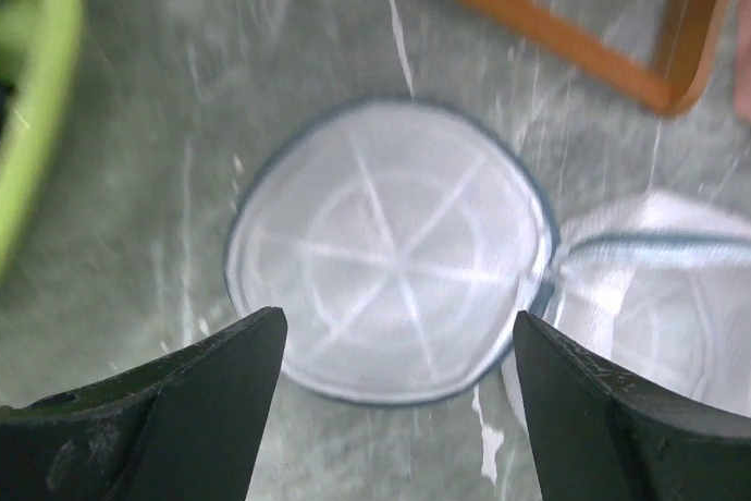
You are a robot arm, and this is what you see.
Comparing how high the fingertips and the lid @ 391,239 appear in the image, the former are lower.
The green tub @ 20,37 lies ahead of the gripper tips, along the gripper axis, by 10.4cm.
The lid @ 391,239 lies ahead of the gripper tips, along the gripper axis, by 9.0cm.
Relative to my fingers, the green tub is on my left.
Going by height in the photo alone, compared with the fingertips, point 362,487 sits lower.
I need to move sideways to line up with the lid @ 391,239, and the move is 0.9cm left.
